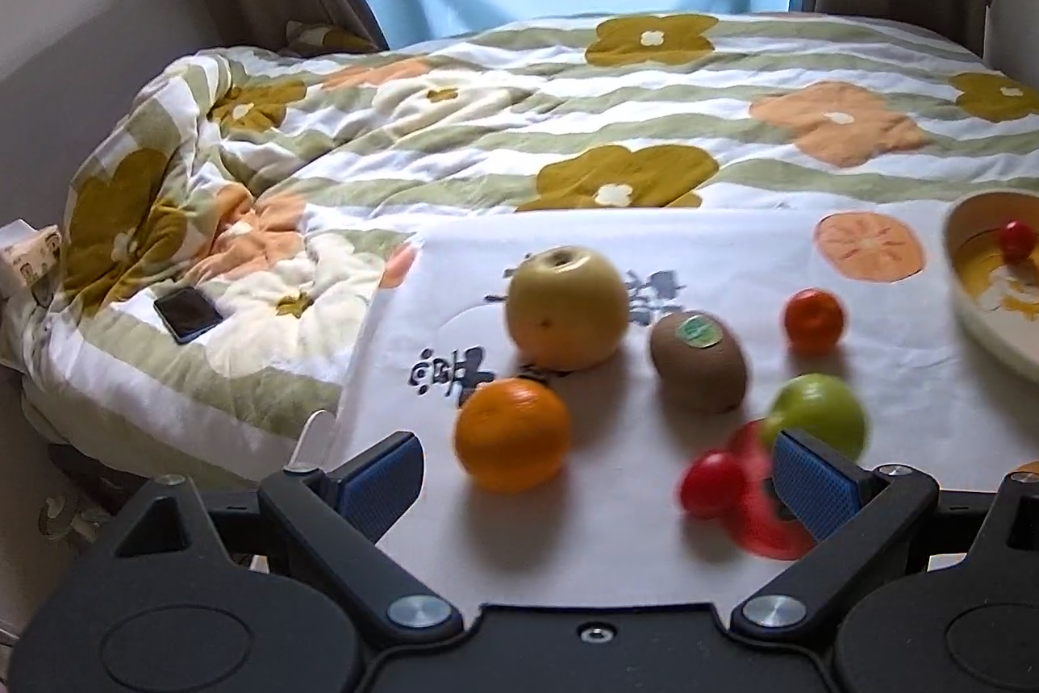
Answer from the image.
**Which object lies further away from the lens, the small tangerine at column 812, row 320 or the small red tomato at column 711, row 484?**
the small tangerine

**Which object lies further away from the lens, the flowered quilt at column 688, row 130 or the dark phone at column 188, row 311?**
the flowered quilt

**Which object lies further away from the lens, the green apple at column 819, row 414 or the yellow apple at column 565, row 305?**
the yellow apple

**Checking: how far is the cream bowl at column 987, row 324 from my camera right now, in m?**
roughly 0.296 meters

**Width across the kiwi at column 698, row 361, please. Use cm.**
roughly 4.6 centimeters

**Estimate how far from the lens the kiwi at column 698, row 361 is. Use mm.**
roughly 308 millimeters

